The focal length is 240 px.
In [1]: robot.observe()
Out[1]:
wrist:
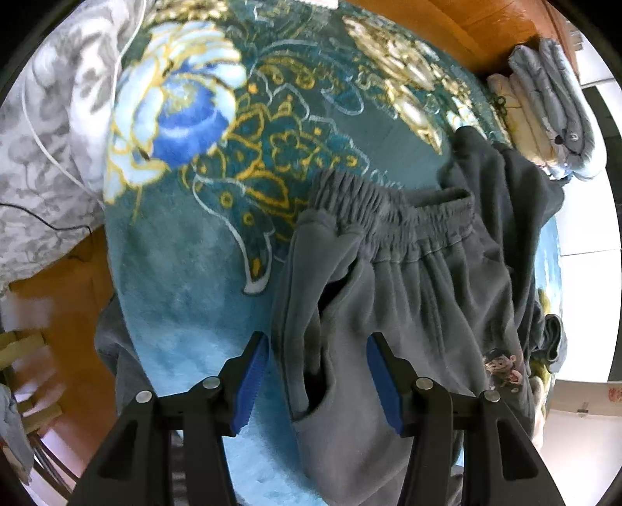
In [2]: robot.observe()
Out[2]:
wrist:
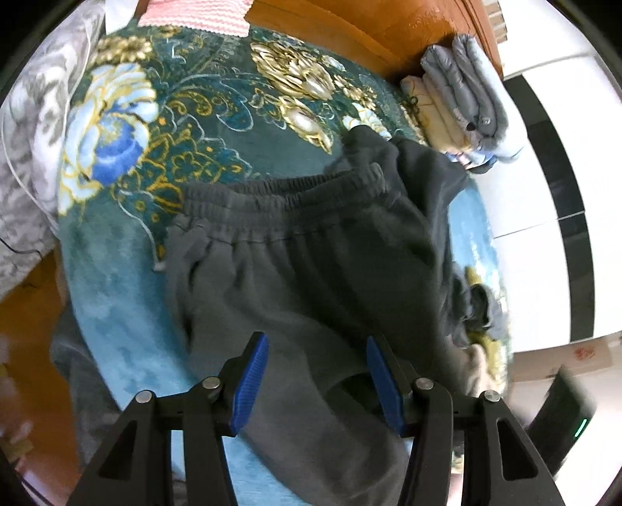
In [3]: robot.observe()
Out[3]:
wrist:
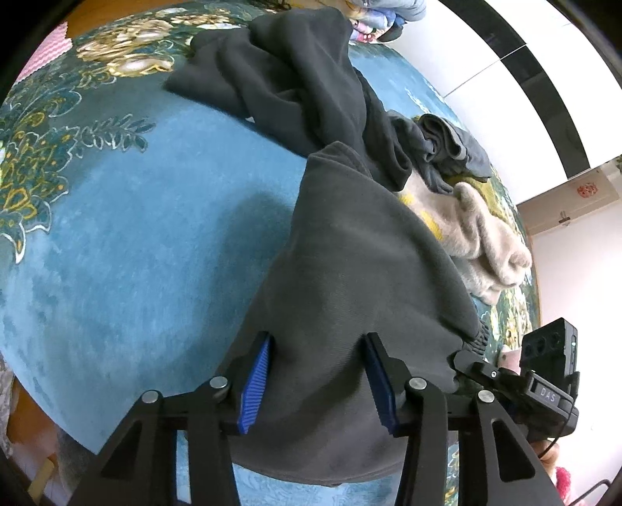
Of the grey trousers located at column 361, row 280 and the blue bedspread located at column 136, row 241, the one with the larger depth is the blue bedspread.
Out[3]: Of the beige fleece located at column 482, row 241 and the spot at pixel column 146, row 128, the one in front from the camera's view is the spot at pixel column 146, row 128.
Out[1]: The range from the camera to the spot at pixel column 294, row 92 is 6.9 in.
